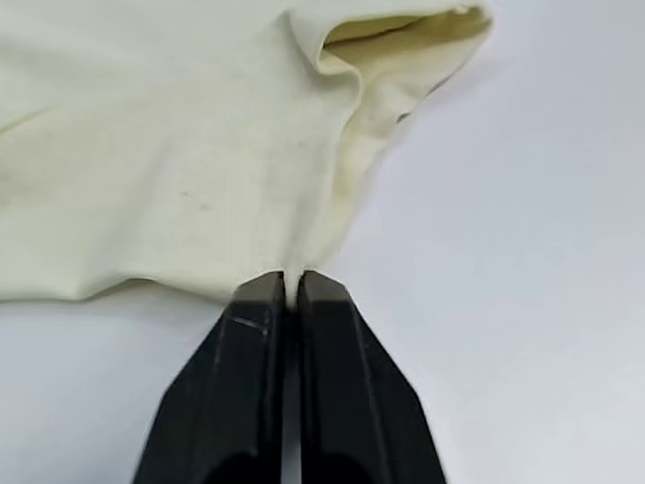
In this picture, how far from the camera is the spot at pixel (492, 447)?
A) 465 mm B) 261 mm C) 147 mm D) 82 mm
D)
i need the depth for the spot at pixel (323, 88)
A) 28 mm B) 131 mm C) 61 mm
B)
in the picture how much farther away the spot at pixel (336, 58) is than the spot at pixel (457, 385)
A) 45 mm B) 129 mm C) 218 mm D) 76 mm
A)
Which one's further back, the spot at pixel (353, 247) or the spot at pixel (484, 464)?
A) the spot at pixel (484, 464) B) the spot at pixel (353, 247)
B)
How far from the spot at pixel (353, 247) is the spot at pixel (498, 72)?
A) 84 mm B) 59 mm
A)
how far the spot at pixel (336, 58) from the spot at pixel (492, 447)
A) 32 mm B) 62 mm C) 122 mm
C)
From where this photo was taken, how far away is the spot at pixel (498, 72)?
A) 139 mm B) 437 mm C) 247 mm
A)
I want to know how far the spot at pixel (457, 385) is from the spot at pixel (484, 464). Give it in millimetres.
16 mm.
